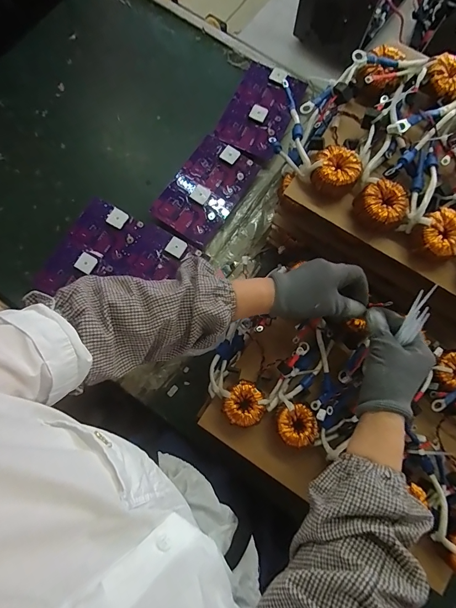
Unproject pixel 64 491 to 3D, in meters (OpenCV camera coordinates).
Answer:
(-0.102, 0.117, 0.209)

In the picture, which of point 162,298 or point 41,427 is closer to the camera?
point 41,427

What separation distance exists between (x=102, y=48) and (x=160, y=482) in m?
0.867

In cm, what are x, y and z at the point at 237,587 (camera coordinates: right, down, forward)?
(1.0, 30.2, 35.7)

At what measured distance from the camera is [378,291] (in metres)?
0.512

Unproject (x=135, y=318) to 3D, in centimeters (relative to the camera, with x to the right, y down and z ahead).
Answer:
(-9.9, 1.6, 35.8)

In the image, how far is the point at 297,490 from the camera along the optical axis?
1.498 feet

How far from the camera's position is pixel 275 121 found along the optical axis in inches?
26.26

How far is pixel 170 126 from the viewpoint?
0.686 metres

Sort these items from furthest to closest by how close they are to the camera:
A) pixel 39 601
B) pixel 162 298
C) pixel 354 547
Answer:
pixel 162 298 → pixel 354 547 → pixel 39 601

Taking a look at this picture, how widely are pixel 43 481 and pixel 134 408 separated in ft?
2.011

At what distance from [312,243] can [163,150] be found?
0.365 meters

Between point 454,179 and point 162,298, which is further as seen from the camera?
point 454,179

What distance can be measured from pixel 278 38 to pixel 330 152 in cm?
49.8

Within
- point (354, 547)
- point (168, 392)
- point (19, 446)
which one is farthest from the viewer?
point (168, 392)

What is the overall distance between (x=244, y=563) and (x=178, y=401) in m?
0.267

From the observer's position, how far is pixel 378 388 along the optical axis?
1.199ft

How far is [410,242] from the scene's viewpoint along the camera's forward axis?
0.433 m

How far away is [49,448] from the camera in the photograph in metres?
0.234

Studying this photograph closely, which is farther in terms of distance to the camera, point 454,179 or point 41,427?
point 454,179

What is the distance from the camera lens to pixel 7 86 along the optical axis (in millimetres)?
721

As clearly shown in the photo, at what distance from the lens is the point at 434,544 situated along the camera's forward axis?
17.76 inches

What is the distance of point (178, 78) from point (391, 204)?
54.2 centimetres
